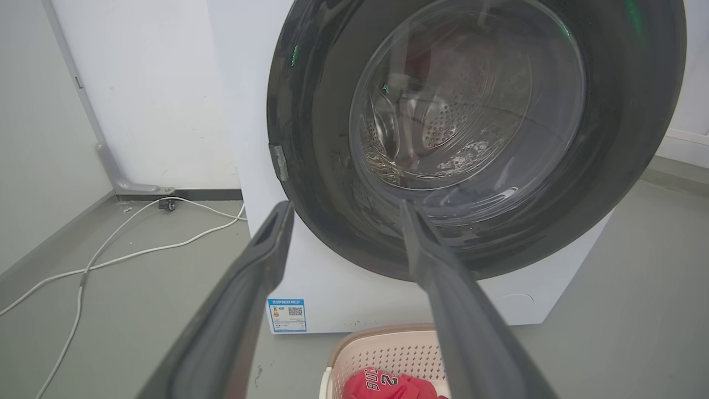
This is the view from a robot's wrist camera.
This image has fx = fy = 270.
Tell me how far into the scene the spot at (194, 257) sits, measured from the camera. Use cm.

The spot at (194, 257) sits about 84 cm away.

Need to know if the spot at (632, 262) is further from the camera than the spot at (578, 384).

Yes.

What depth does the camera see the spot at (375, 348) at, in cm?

Looks like 48 cm.

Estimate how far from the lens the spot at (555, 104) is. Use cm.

Estimated at 36 cm.

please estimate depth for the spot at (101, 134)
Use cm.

The camera is 94 cm from the spot at (101, 134).

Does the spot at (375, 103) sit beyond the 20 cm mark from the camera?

Yes.

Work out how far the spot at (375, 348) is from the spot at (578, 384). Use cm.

It comes to 43 cm.

